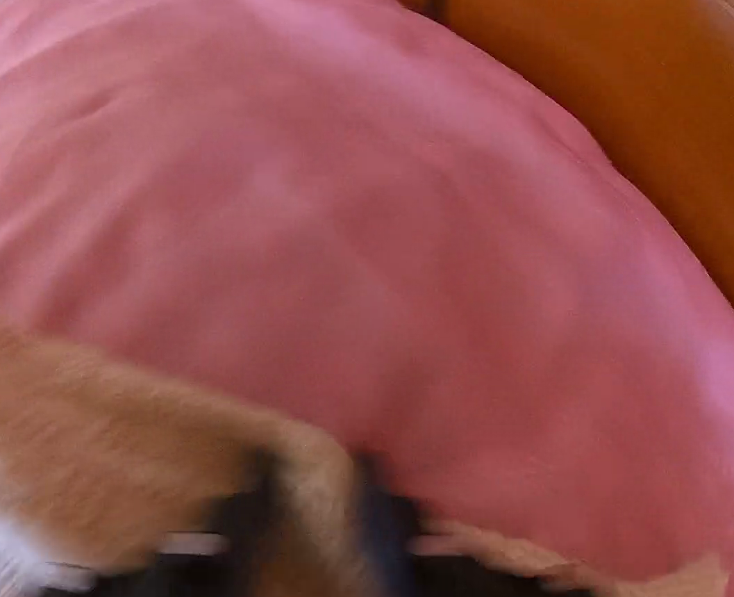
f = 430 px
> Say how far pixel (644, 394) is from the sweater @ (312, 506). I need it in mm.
Approx. 104 mm
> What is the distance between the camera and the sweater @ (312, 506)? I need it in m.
Approx. 0.087 m
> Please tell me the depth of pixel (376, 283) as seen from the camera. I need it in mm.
Approx. 114 mm
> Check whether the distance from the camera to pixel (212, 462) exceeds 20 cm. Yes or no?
No
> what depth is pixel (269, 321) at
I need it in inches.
Approx. 4.2 in
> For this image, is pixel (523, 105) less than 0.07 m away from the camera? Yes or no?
No
